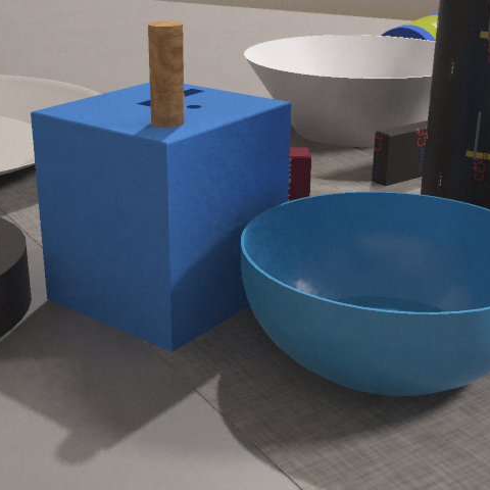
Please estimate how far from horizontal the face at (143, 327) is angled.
90°
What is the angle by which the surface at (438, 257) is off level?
62°
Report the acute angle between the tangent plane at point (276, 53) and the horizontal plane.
56°
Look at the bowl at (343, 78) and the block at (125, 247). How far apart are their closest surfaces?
15.4 cm
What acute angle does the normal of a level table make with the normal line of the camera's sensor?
67°
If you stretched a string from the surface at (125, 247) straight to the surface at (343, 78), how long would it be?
23.5 cm
